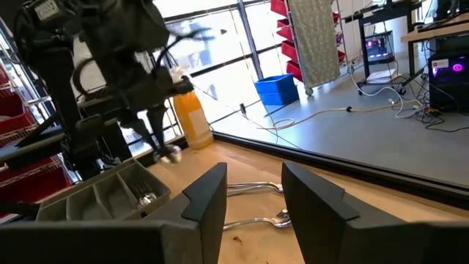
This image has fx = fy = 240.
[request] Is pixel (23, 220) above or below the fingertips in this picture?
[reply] below
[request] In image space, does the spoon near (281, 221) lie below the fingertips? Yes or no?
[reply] yes
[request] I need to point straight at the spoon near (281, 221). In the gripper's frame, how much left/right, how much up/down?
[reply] 5.6 cm to the right; 18.5 cm down
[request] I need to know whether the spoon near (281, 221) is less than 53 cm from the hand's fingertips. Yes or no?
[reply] yes
